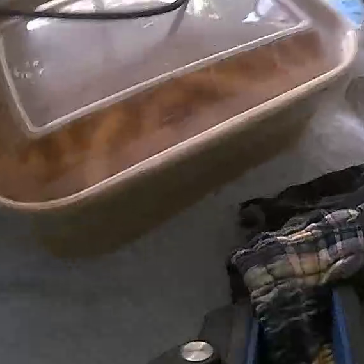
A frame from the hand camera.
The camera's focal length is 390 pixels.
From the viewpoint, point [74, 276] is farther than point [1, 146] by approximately 3.5 centimetres.
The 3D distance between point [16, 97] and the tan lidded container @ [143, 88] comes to 4.7 centimetres.
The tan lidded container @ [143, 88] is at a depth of 13.7 centimetres.
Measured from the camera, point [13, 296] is 15.6 centimetres away.
